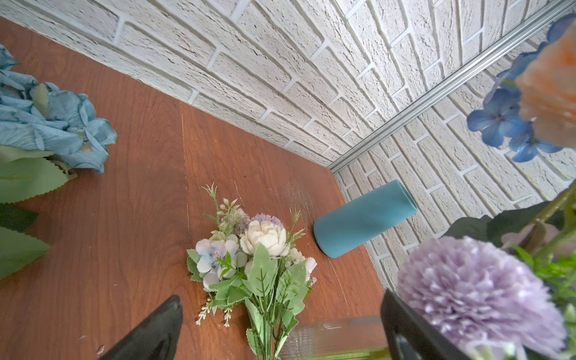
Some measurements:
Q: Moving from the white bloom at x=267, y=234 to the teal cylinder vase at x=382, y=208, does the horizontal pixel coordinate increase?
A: Yes
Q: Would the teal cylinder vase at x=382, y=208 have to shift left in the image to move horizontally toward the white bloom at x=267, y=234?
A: Yes
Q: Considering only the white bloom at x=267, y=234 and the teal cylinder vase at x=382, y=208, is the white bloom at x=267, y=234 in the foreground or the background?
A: The foreground
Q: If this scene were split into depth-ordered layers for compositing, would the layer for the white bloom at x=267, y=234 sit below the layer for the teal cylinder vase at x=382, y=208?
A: No
